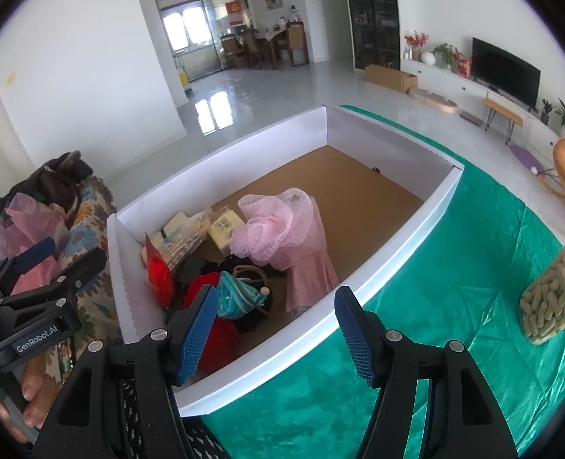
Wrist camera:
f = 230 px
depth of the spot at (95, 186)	33.0 inches
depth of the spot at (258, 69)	139.4 inches
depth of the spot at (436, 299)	9.8 inches
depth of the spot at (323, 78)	104.4 inches
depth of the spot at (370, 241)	12.7 inches
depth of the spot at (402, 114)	70.4 inches
